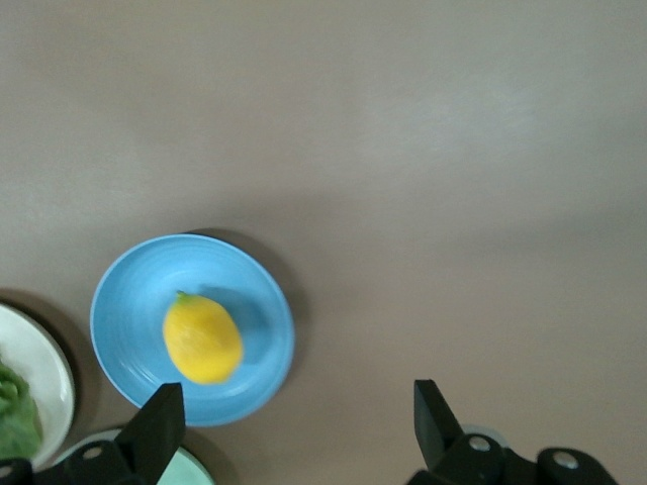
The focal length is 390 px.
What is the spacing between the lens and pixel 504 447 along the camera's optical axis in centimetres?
10.4

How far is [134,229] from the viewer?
38.5 cm

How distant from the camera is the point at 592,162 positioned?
1.183 ft

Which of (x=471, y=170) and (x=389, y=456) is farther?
(x=389, y=456)

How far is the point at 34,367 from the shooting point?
40.0 cm

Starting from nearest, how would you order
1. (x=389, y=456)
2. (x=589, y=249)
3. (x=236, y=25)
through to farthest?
(x=236, y=25), (x=589, y=249), (x=389, y=456)

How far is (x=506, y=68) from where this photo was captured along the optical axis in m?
0.348

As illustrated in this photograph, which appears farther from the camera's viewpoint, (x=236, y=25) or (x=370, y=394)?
(x=370, y=394)

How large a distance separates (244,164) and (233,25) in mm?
123

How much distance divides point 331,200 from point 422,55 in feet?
0.504

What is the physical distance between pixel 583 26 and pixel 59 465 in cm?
45.4

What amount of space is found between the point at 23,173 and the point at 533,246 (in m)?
0.501

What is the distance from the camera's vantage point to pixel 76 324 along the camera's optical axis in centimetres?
40.6

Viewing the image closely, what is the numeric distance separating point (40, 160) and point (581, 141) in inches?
20.18

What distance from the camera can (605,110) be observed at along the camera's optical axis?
352mm

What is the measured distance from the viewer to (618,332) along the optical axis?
39.0cm

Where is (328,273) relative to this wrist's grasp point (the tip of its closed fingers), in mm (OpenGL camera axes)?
(13, 31, -224)

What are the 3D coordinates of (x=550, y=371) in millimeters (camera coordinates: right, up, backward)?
(232, -131, -400)

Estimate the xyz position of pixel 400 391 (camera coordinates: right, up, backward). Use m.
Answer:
(0.079, -0.155, -0.410)

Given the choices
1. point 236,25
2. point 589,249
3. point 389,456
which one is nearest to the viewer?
point 236,25

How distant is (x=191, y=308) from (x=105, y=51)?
0.249 m

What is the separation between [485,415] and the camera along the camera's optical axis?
41.2 cm

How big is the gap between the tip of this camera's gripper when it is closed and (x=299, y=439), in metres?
0.302

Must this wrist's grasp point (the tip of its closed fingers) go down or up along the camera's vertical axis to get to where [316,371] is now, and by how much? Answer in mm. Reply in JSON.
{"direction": "down", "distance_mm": 73}

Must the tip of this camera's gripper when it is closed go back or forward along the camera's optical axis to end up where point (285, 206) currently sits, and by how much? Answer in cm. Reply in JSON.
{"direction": "forward", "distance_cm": 21.3}

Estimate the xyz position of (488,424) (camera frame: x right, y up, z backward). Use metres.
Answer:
(0.173, -0.193, -0.413)

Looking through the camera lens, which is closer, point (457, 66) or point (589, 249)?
point (457, 66)
